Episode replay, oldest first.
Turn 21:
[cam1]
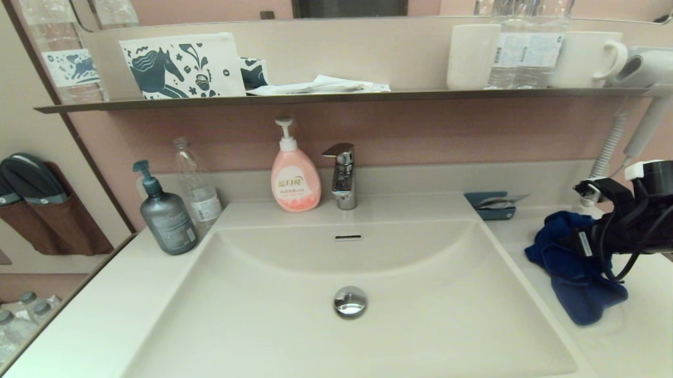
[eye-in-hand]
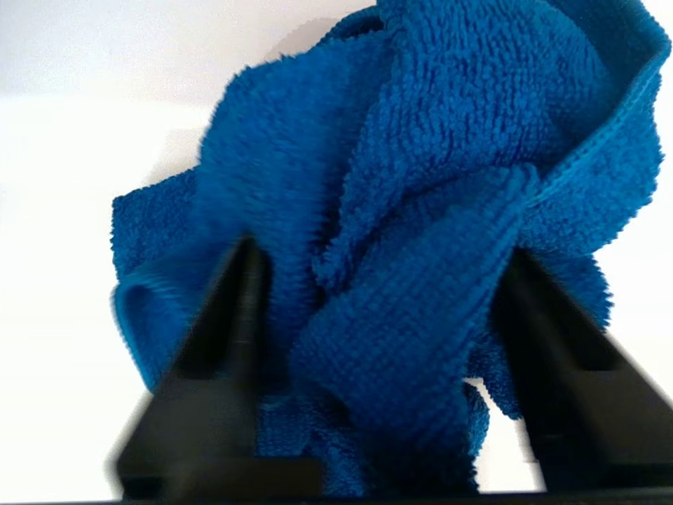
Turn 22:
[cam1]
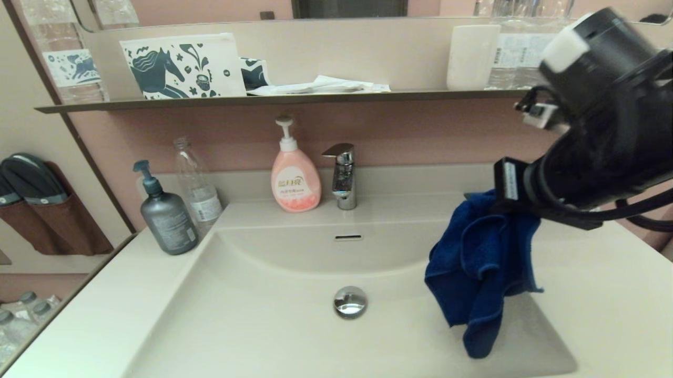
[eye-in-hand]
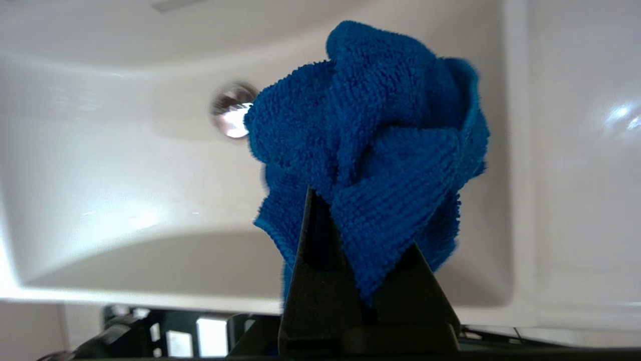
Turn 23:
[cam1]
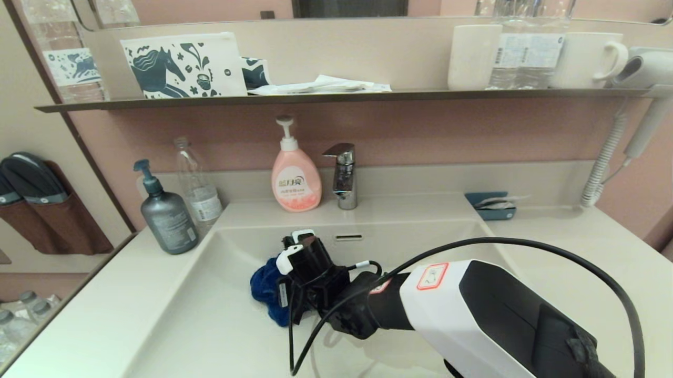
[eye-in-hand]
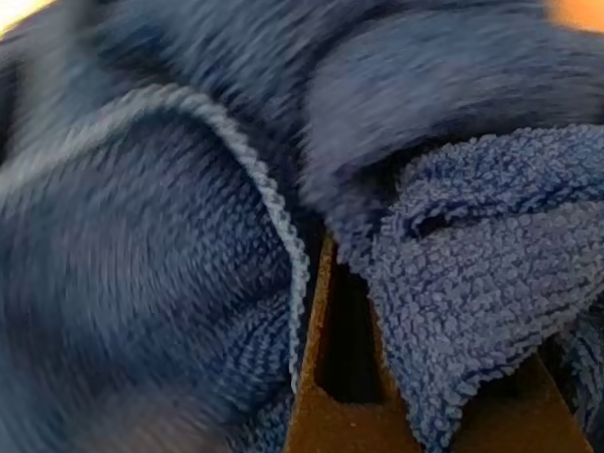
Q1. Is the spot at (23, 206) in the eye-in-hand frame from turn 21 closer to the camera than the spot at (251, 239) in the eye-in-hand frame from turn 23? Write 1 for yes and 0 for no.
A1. 0

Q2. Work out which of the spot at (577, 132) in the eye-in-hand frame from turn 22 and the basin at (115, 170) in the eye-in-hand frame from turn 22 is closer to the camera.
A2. The spot at (577, 132) in the eye-in-hand frame from turn 22

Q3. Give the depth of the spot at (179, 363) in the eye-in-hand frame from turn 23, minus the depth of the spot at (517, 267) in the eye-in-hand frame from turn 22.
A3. -4 in

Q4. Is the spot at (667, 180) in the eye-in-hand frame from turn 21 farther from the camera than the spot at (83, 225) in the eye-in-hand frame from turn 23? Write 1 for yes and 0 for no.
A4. 1

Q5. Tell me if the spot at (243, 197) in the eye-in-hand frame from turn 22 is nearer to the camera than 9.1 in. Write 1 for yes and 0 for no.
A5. 0

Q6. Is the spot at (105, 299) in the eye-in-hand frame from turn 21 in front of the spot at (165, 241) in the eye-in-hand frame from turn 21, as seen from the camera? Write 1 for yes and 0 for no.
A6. 0

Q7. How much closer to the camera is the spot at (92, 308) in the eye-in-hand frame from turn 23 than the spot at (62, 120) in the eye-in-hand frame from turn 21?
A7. 1 in

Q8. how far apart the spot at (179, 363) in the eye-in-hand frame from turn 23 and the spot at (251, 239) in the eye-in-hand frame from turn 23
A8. 1 in

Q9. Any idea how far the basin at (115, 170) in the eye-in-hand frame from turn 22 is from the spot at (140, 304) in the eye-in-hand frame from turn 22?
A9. 8 in

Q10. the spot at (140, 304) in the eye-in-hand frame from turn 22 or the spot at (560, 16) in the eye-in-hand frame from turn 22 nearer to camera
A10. The spot at (560, 16) in the eye-in-hand frame from turn 22

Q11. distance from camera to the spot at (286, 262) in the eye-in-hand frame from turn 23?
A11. 5 in

